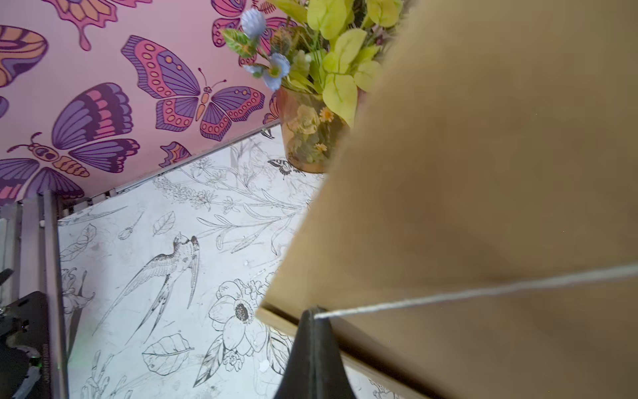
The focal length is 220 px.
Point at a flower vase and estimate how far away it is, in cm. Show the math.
Location: (313, 129)
Edges: (309, 93), (320, 172)
Span in pixels = √((320 − 309)² + (172 − 93)²) = 80 px
Physical span ≈ 15.3 cm
Distance from the camera = focal length × physical span ÷ span in pixels = 220 × 15.3 ÷ 80 = 42.1 cm
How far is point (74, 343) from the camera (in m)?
0.277
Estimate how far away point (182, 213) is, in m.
0.401
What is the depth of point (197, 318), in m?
0.295
